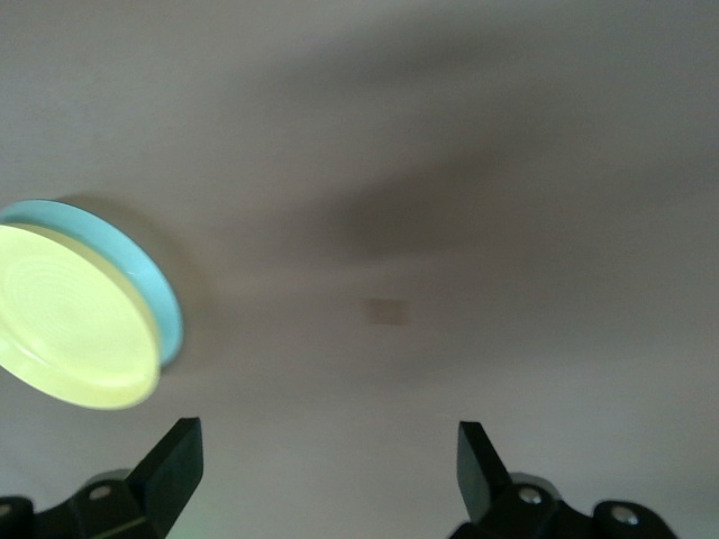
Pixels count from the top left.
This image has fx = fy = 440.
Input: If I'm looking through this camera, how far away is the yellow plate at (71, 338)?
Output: 377 mm
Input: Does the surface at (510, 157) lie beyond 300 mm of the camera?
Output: nope
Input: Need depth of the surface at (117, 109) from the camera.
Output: 281 mm
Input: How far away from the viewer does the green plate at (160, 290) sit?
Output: 345 mm
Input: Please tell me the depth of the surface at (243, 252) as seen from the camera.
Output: 320 mm
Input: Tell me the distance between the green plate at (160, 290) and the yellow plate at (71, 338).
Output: 109 mm
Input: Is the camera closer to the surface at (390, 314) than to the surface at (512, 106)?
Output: nope
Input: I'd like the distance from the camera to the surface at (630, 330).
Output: 291 mm
